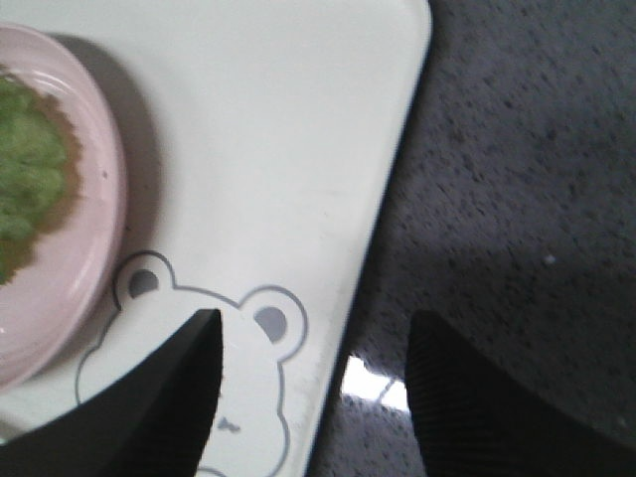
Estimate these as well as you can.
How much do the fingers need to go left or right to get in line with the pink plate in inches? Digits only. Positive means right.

-5.3

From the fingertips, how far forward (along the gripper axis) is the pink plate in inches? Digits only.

4.9

